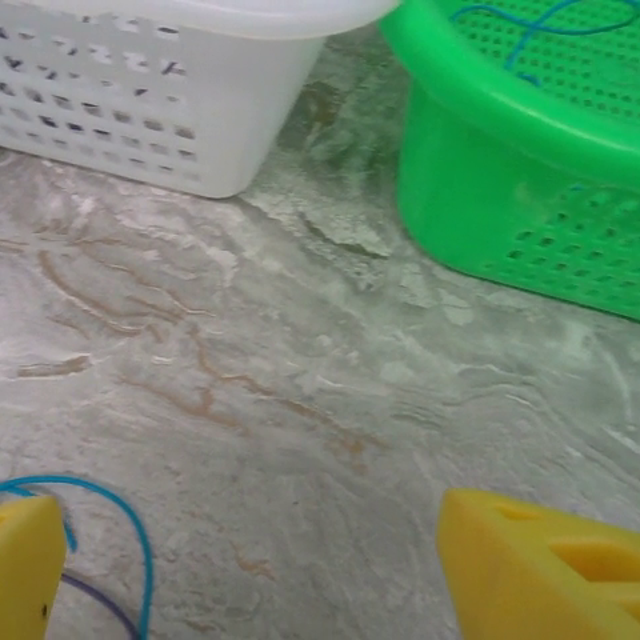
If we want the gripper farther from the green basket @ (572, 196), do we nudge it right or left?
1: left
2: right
1
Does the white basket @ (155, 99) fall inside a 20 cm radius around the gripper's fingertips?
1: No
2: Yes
2
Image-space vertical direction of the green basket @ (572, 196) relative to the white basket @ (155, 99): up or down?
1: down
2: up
1
